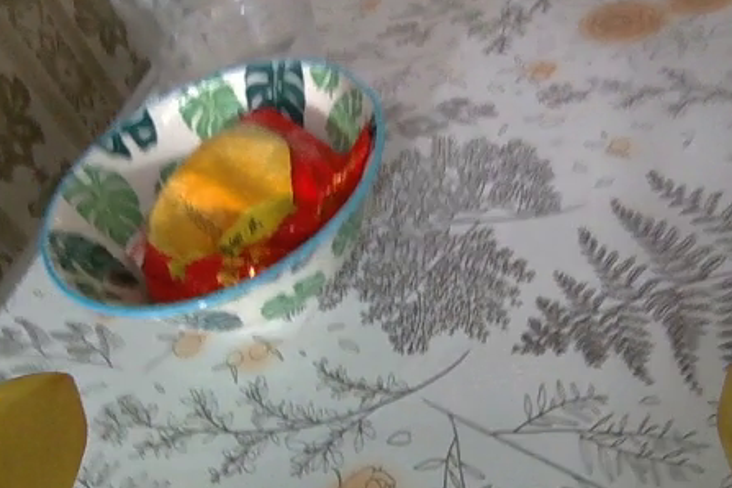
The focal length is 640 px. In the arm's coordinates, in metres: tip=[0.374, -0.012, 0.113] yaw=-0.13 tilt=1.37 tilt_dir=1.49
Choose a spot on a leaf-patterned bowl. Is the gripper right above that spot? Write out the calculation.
Leaf-patterned bowl: at (105, 205)
Spot straight below the gripper: below the image
Gap right in the image ≈ -0.123 m
Gap up in the image ≈ 0.128 m
Image right, in the arm's axes = (cos(yaw), sin(yaw)) = (cos(-0.13), sin(-0.13)) = (0.992, -0.130)
Image up, in the arm's axes = (-sin(yaw), cos(yaw)) = (0.130, 0.992)
Move = gap right × image right + gap up × image up = -0.123 × (0.992, -0.130) + 0.128 × (0.130, 0.992) = (-0.105, 0.143) m
Goal = tip + move = (0.374, -0.012) + (-0.105, 0.143) = (0.269, 0.131) m
Distance to move = √((-0.105)² + 0.143²) = 0.177 m
Lined up (within 0.02 m)? 0.177 ≥ 0.02, so no
